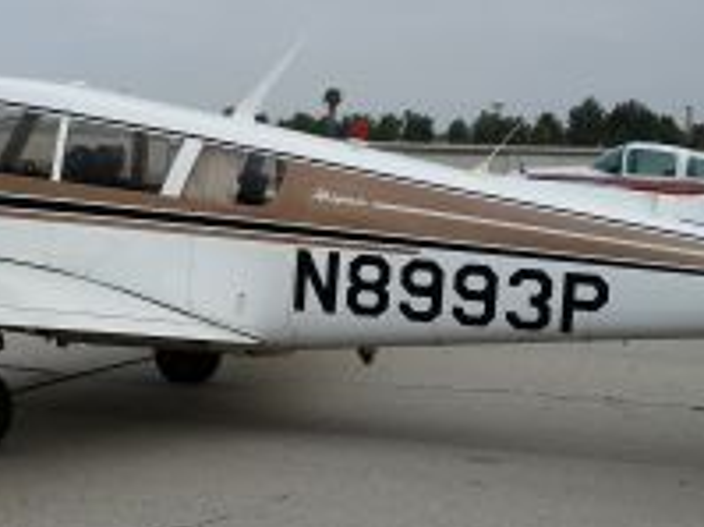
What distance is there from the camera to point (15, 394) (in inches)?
400

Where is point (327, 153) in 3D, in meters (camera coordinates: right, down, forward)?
(-0.15, -0.64, 8.87)

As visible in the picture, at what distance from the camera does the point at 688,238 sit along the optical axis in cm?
838

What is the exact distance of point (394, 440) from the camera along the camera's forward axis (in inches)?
361

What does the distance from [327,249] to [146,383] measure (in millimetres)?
2788

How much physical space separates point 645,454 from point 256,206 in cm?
271

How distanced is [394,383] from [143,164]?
11.0ft

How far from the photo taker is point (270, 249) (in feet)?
28.3

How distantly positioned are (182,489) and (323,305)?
59.2 inches

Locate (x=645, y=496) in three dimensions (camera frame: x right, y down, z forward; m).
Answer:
(1.47, 1.18, 8.03)

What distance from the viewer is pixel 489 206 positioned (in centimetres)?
849

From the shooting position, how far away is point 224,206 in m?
8.68

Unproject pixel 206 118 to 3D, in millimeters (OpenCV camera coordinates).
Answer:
(-875, -871, 9065)

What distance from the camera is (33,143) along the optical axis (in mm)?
8878

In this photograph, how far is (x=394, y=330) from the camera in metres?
8.54

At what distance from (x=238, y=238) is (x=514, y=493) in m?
2.09

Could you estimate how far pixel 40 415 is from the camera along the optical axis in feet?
31.0

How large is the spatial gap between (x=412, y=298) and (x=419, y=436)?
123 cm
